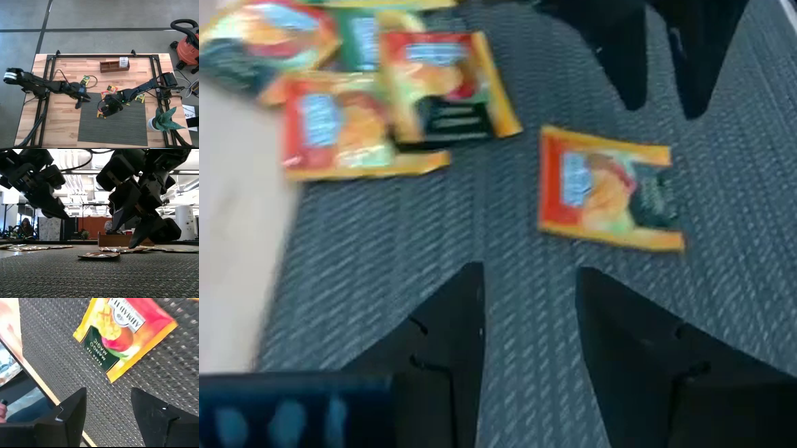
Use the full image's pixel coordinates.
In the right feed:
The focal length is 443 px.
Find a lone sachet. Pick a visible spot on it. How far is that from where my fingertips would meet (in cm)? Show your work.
Where the fingertips would meet: pixel (537, 284), depth: about 11.0 cm
Lone sachet: pixel (608, 191), depth: about 23.4 cm
Forward = object depth - fingertip depth = 23.4 - 11.0 = 12.4 cm
Right of the fingertips: about 4.9 cm
Down from the fingertips: about -2.7 cm
Total distance = sqrt(forward^2 + right^2 + down^2) = sqrt(12.4^2 + 4.9^2 + (-2.7)^2) = 13.6 cm
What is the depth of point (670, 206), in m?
0.24
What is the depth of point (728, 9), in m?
0.19
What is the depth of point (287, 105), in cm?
21.5
